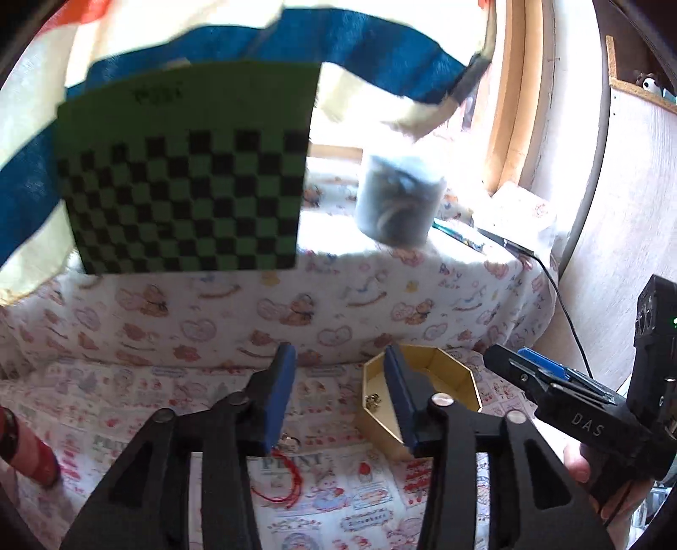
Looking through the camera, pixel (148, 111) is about 3.4 inches away.
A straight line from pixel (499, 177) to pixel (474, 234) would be 7.6 inches long.
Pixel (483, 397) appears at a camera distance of 10.5 inches.
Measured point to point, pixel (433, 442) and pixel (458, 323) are 10.7 inches apart.
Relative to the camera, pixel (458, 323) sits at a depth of 11.9 inches.
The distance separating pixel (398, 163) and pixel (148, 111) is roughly 7.1 inches.
